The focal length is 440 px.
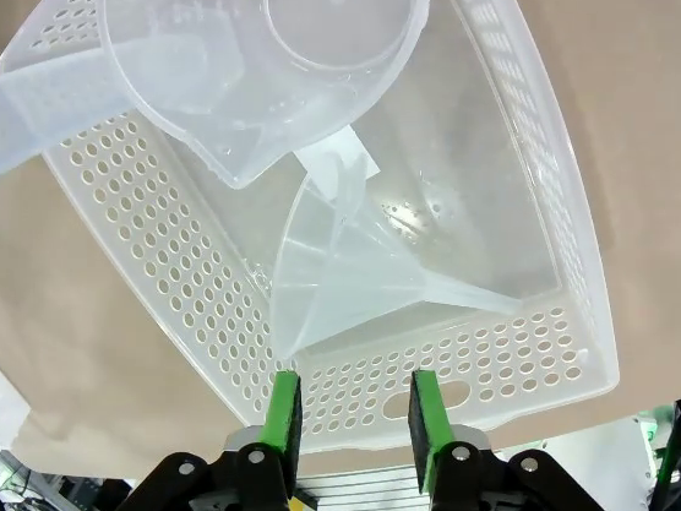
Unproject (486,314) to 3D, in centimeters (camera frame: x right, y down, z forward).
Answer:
(9.2, 3.6, 26.7)

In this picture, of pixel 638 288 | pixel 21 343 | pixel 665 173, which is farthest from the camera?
pixel 21 343

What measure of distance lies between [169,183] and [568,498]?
25.1 centimetres

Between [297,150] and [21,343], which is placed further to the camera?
[21,343]

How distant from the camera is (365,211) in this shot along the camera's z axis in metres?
0.251

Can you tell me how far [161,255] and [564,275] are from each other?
0.751 feet

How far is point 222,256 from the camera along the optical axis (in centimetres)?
27.4

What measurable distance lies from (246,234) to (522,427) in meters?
0.255

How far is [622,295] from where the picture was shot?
24.0 cm

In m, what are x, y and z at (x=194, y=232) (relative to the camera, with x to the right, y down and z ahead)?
(-0.088, -0.015, 0.259)

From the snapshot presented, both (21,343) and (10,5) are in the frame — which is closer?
(10,5)

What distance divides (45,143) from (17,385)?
0.536 m

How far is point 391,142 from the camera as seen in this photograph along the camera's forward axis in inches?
8.96

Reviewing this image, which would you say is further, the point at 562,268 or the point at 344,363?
the point at 344,363

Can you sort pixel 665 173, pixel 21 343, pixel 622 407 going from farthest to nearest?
pixel 21 343 > pixel 622 407 > pixel 665 173

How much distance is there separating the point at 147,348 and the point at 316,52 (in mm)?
282

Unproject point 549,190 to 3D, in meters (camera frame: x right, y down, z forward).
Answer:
(0.098, -0.031, 0.192)

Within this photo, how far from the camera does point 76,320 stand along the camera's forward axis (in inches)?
14.29

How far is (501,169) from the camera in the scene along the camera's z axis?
0.221 meters

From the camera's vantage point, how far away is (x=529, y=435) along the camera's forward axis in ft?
1.042

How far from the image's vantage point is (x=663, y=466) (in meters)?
0.394

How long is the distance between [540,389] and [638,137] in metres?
0.142

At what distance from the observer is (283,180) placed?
9.91 inches
